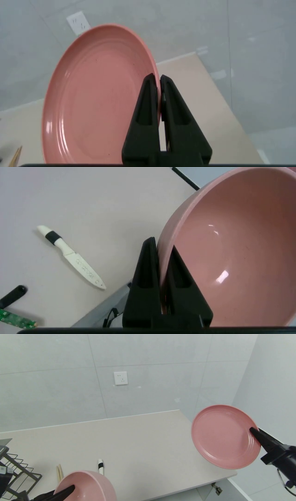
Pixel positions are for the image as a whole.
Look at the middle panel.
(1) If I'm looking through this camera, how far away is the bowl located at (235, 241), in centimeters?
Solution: 15.4
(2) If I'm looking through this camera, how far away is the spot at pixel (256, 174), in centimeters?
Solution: 9.5
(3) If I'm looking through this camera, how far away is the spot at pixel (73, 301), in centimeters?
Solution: 27.6
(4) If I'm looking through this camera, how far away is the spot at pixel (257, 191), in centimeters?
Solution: 11.2
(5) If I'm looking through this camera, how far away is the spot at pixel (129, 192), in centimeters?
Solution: 49.9
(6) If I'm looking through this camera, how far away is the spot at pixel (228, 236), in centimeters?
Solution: 15.4
